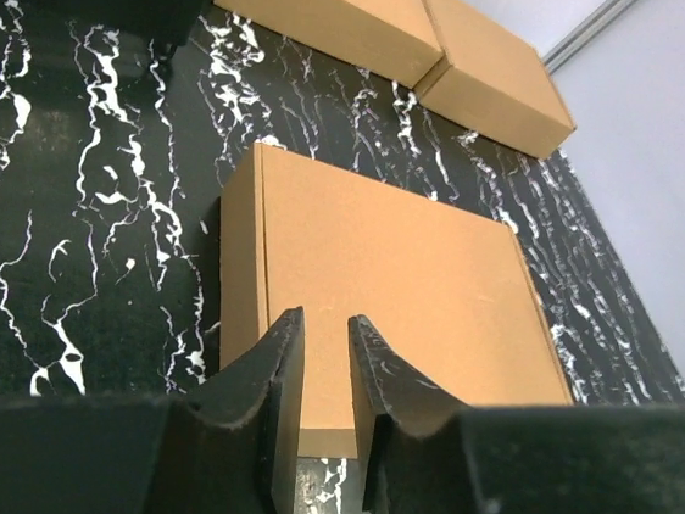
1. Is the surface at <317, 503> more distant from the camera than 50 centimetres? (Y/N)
N
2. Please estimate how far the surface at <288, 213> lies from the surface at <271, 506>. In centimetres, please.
22.7
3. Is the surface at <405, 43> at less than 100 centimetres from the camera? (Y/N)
Y
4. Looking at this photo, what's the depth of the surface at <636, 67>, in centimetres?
78.3
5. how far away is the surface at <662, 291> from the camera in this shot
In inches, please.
28.7
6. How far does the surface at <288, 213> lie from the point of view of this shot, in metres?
0.295
